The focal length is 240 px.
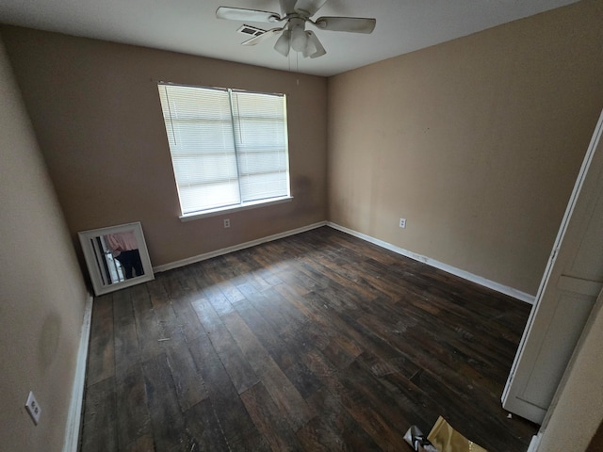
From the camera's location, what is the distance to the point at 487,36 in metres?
2.12

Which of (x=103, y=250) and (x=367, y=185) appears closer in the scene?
(x=103, y=250)

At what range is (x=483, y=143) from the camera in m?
2.31

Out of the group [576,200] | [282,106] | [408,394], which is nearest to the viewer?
[576,200]

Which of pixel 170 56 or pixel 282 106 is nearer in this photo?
pixel 170 56

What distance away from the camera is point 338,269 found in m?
2.92

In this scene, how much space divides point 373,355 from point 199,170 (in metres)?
2.72

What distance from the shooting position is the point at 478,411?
1.36 m

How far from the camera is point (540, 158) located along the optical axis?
2010 millimetres

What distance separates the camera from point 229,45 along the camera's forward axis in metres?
2.40

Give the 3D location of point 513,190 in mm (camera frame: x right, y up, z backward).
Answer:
(1942, 324, -2201)

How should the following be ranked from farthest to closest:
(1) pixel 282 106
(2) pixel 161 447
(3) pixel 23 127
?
(1) pixel 282 106
(3) pixel 23 127
(2) pixel 161 447

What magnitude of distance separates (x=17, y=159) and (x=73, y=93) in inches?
39.0

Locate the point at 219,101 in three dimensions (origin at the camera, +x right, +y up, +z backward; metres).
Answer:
(-1.01, 1.53, -2.93)

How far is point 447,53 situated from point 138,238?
149 inches

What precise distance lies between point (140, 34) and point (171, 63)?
459 mm

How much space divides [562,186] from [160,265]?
403cm

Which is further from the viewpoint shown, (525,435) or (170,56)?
(170,56)

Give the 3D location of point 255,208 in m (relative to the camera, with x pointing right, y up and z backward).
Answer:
(-0.68, 0.26, -3.54)

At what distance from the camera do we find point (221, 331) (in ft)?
6.54

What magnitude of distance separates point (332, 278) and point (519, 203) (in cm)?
190

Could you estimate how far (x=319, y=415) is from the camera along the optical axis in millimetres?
1358

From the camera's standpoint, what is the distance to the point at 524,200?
2146 mm
